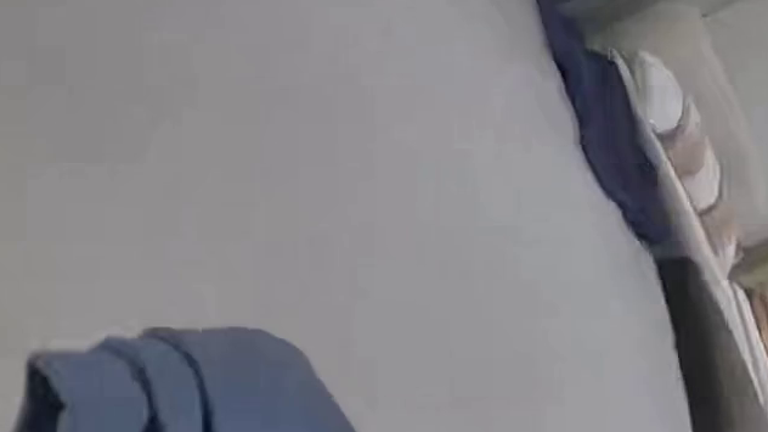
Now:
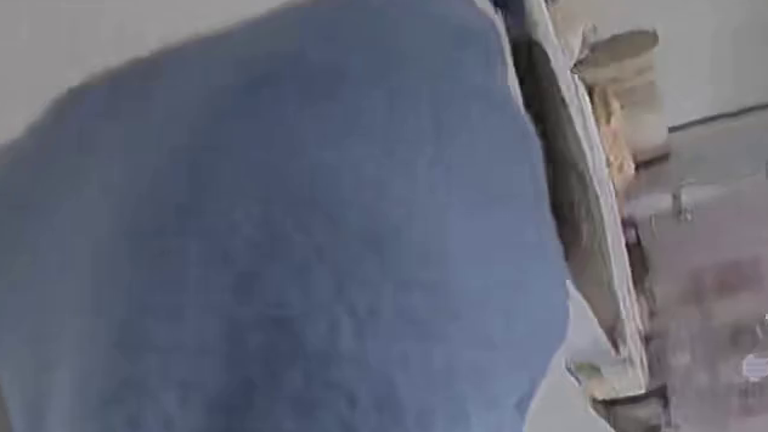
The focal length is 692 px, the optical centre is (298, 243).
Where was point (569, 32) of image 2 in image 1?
[723, 240]
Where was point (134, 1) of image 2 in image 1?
[394, 285]
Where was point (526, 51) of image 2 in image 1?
[676, 269]
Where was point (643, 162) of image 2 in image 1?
out of view
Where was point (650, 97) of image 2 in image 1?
out of view
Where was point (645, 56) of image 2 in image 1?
out of view
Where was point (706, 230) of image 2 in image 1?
out of view
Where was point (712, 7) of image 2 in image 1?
out of view
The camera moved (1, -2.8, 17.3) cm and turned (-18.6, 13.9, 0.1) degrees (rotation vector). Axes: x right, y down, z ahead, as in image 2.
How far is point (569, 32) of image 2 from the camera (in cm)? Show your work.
Match in image 1: (723, 240)
Lens distortion: too large to triangulate
Estimated depth ≈ 346.1 cm
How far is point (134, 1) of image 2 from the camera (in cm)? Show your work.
Match in image 1: (394, 285)
Lens distortion: too large to triangulate
Estimated depth ≈ 19.8 cm
